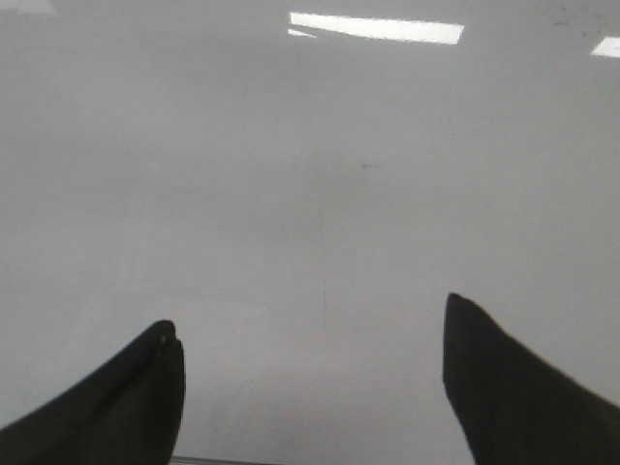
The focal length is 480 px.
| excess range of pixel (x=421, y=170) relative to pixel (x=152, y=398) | 19.7 cm |
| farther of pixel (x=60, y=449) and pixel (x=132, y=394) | pixel (x=132, y=394) |
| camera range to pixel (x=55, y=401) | 7.9 cm |
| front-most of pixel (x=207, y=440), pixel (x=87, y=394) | pixel (x=87, y=394) |
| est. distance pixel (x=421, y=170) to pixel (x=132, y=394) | 23.7 cm |
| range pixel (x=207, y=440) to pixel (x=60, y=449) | 34.6 cm |
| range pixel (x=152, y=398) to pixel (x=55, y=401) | 2.0 cm |
